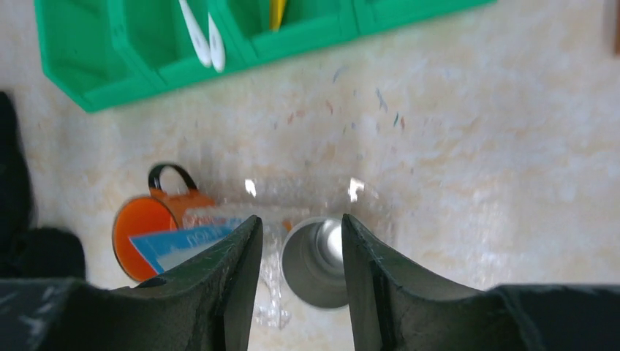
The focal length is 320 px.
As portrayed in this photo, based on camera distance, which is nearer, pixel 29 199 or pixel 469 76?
pixel 469 76

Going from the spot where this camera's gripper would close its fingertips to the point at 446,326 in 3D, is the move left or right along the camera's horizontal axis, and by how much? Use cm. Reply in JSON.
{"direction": "right", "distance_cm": 2.4}

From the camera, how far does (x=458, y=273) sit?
1.007ft

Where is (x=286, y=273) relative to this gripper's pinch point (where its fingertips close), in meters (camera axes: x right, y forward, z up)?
(-0.016, 0.126, -0.063)

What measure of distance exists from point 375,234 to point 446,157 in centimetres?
10.4

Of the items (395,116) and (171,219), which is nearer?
(171,219)

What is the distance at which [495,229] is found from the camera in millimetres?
296

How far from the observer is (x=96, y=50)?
42.1 cm

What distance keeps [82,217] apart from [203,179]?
8.57 inches

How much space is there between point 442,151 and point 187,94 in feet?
1.012

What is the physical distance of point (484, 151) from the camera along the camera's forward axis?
29.8 cm

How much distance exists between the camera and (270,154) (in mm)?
365

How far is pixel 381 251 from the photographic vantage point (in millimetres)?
98

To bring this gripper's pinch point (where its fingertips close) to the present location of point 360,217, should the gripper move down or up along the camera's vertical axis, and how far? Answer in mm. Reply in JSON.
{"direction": "down", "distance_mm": 22}

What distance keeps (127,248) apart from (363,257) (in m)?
0.310

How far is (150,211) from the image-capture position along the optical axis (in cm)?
31.7

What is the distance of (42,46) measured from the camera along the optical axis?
1.191 ft

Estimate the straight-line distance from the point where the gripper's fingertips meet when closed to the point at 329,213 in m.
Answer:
0.198

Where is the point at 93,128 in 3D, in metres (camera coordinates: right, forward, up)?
(-0.311, 0.448, 0.070)

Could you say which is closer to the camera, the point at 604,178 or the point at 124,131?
the point at 604,178

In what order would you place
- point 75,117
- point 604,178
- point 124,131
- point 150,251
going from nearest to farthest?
point 150,251, point 604,178, point 124,131, point 75,117

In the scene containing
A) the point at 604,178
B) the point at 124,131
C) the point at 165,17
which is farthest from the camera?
the point at 124,131

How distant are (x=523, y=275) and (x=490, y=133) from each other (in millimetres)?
135

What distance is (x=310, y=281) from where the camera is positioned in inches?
11.71

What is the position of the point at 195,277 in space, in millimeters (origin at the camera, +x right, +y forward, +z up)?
(-28, 77, -24)

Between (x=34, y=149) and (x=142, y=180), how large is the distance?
0.219 metres

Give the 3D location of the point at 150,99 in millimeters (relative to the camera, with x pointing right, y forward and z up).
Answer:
(-212, 416, 104)
